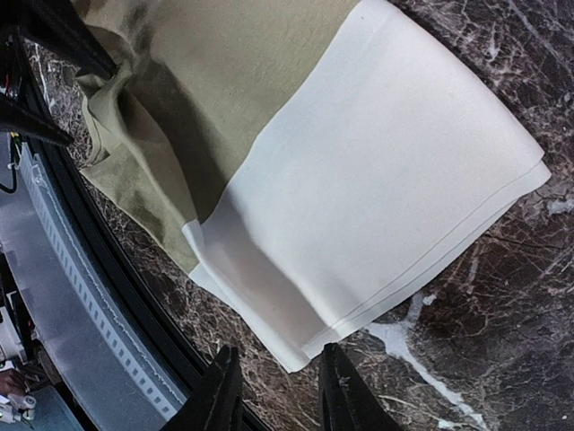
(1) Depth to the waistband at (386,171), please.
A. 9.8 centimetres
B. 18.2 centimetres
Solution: A
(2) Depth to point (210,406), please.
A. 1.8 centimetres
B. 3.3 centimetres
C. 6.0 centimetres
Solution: C
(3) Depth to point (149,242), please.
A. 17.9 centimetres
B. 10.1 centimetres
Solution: A
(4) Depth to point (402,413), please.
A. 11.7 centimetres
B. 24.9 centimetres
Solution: A
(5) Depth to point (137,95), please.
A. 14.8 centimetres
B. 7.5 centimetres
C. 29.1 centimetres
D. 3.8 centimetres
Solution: A
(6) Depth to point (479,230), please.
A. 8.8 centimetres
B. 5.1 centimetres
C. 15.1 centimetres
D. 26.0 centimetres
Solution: A
